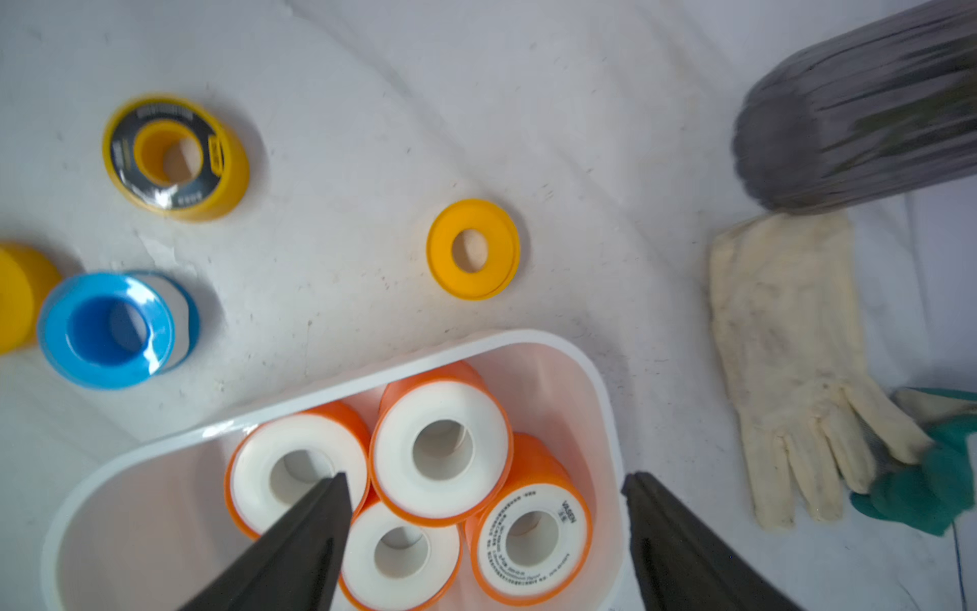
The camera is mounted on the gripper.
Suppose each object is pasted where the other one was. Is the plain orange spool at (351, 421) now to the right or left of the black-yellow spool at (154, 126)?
left

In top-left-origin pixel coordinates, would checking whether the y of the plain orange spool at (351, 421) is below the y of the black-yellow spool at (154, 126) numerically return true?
no

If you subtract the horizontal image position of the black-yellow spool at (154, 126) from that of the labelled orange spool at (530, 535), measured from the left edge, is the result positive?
yes

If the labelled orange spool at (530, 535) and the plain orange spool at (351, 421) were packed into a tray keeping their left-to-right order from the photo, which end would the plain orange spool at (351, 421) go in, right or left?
left

